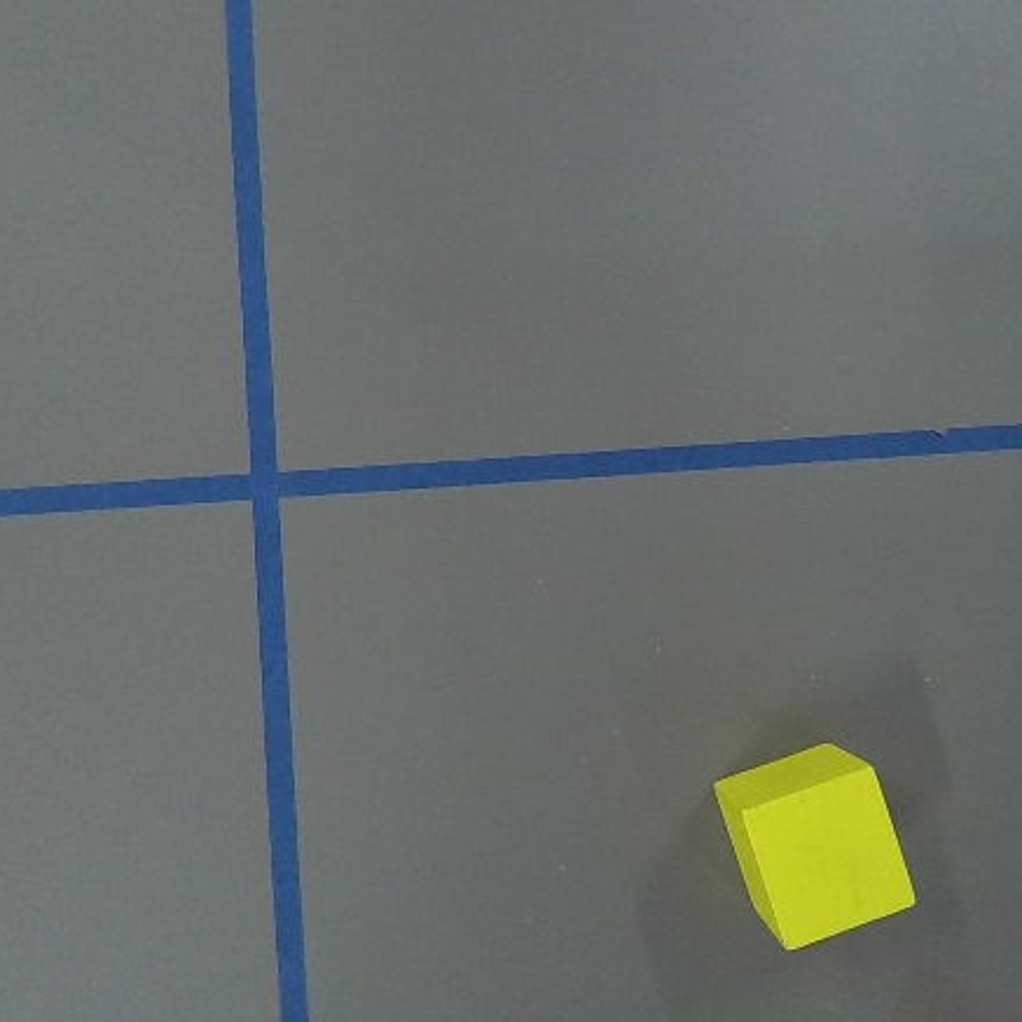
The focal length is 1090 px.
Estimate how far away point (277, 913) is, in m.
0.404
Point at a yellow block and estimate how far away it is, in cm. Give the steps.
Location: (808, 819)
Edges: (787, 759), (845, 929)
Apparent size = √((845 − 787)² + (929 − 759)²) = 180 px
Real size ≈ 6.2 cm
Distance = focal length × real size / apparent size = 1090 × 6.2 / 180 = 37.5 cm
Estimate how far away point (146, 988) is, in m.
0.398
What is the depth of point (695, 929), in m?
0.418
